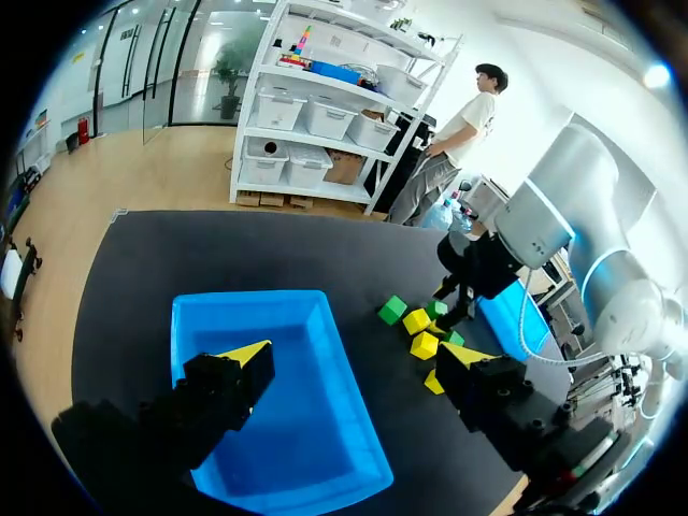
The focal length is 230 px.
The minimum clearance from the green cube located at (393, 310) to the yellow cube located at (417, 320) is 1.0 centimetres.
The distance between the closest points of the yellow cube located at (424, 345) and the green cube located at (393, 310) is 4.0 centimetres.
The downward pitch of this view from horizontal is 42°.
